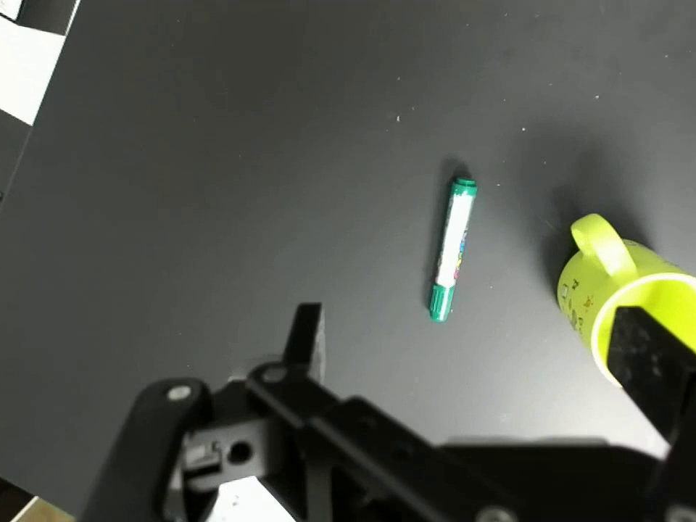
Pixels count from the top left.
[request] Find the depth of the spot at 206,435. Report lengths in cm.
[reply] 10.6 cm
[request] Could you estimate how far the marker is from the camera, in cm? Write "skip" for anything that's not in the picture.
[reply] 41.4 cm
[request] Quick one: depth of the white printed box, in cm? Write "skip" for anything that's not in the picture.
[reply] skip
[request] Guess how far the spot at 363,189 is from the lens. Report lengths in cm.
[reply] 42.7 cm
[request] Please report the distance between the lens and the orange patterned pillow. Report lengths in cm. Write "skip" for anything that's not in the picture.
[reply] skip
